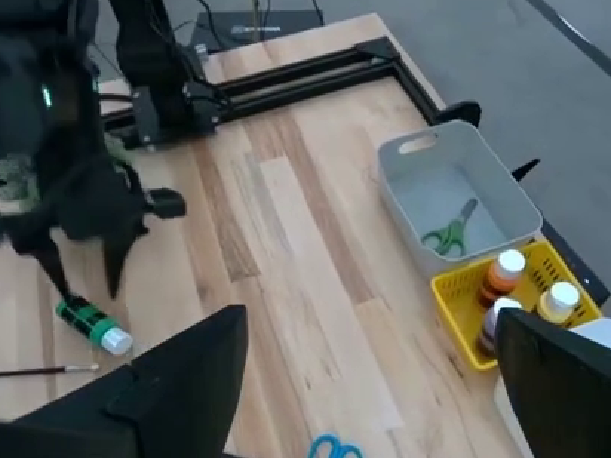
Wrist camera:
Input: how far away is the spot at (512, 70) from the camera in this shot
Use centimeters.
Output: 212.2 centimeters.
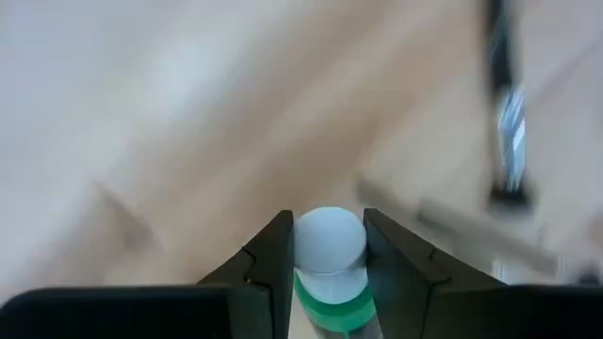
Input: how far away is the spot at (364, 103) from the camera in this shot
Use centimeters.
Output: 16.4 centimeters.
